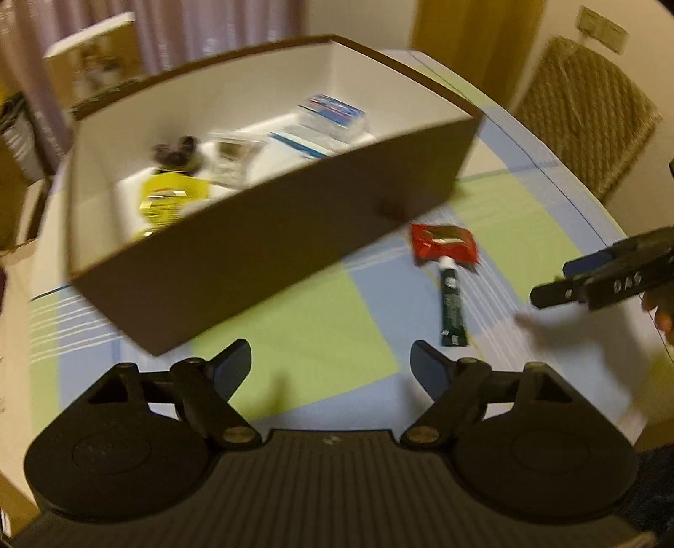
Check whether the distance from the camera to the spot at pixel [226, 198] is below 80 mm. no
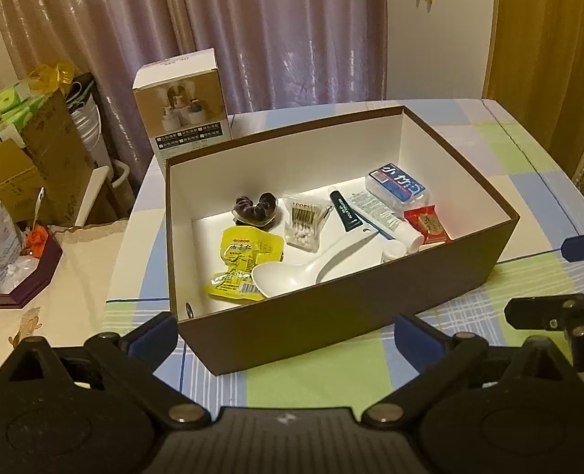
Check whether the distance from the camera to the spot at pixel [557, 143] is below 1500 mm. yes
